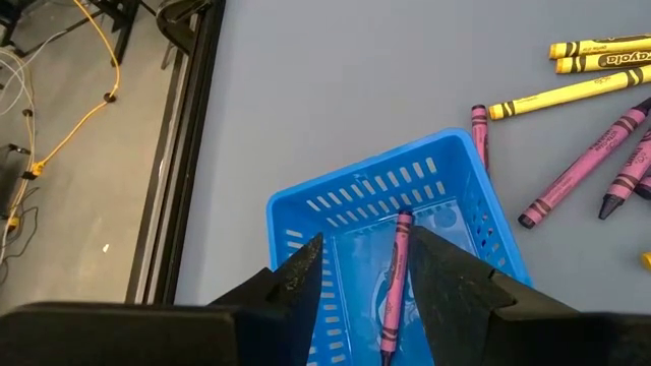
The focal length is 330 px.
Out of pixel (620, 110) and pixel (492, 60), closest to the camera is pixel (620, 110).
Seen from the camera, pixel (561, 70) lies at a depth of 0.192 m.
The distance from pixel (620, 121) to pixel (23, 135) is 3.459 m.
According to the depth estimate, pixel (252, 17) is 0.349 m from the camera.
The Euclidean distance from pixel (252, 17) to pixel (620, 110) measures 0.326 m.
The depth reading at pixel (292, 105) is 0.283 m.
